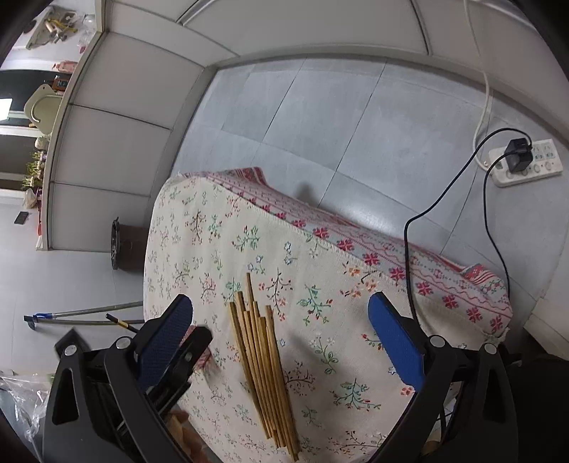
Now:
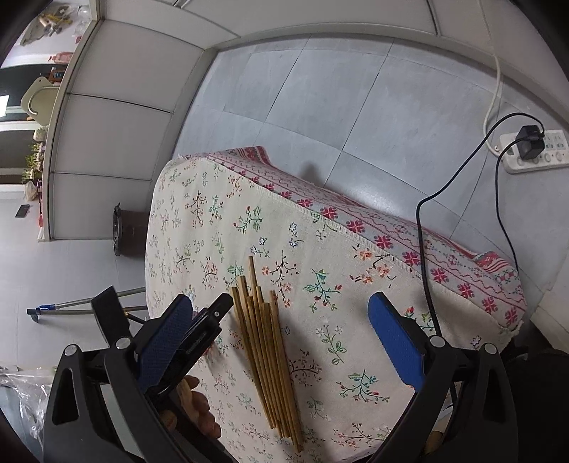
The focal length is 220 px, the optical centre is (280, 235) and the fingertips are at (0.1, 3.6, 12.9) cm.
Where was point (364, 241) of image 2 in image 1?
[353, 258]
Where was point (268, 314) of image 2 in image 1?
[264, 327]
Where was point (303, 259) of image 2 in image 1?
[297, 276]
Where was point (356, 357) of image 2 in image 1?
[347, 366]
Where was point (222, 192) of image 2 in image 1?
[220, 212]
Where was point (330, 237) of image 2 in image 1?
[322, 255]
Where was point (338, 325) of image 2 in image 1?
[330, 337]
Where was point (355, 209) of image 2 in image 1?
[345, 229]
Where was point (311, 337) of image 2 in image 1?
[305, 348]
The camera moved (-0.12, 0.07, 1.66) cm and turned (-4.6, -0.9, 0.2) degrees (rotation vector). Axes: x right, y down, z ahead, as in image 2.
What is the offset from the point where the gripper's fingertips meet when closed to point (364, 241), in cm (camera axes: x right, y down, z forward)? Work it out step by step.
Same point in image 1: (353, 258)
Lens distortion: small
With the camera's turn undone = (353, 258) rotated by (4.6, 0.9, -0.2) degrees = (357, 240)
Disparity in x = 357 - 364 = -7 px, too small to triangulate
Depth ~ 17.4 cm
Right of the camera ~ 7.0 cm
Down from the camera ~ 0.5 cm
Offset = (right, down, depth) - fingertips = (7.0, 0.5, 17.4) - (0.1, 3.6, 12.9) = (6.9, -3.1, 4.5) cm
Between the fingers? no
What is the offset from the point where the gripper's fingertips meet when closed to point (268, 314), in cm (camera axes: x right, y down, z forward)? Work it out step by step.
Same point in image 1: (264, 327)
Lens distortion: small
With the camera's turn undone = (264, 327) rotated by (4.6, 0.9, -0.2) degrees = (268, 307)
Disparity in y = 307 - 314 = -7 px, too small to triangulate
Depth ~ 24.5 cm
Right of the camera ~ -1.4 cm
Down from the camera ~ 9.2 cm
Offset = (right, down, depth) - fingertips = (-1.4, 9.2, 24.5) - (0.1, 3.6, 12.9) = (-1.5, 5.6, 11.6) cm
Between the fingers? no
